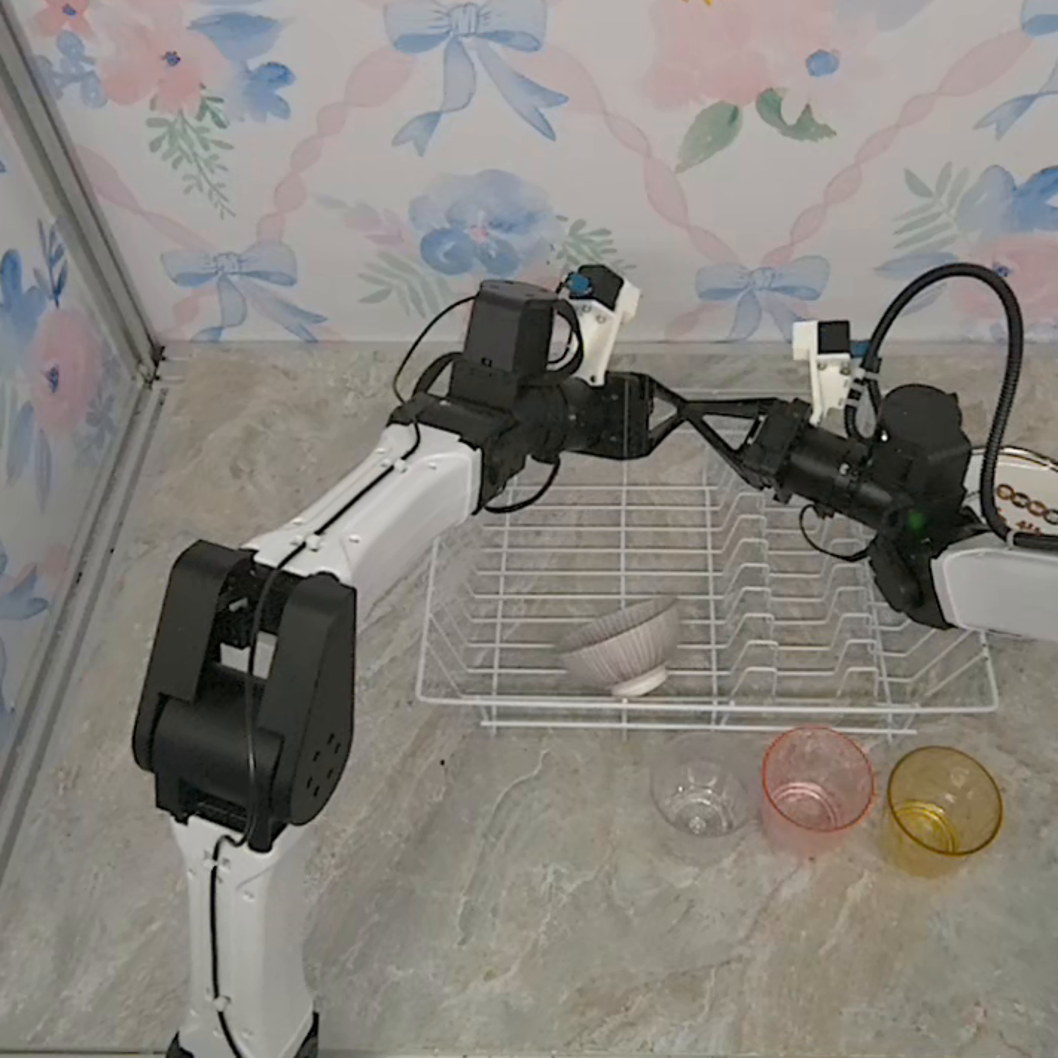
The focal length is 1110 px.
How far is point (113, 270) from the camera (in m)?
1.157
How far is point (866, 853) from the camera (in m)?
0.887
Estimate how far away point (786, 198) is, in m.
1.115
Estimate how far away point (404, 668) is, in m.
0.984
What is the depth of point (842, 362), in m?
0.881
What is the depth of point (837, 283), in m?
1.202
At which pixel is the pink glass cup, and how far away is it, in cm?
(814, 793), 90.6 cm
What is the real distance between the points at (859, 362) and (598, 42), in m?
0.376
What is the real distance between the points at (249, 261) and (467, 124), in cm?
29.6
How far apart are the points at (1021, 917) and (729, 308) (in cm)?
66.7
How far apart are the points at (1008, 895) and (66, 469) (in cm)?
95.9
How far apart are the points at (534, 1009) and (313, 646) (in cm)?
42.6
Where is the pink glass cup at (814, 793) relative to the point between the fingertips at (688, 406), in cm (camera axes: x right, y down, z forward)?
10.2, 31.6, -0.9
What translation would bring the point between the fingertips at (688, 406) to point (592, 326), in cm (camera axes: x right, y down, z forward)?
-7.8, -6.0, -5.3
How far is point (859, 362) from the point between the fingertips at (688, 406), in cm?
14.2
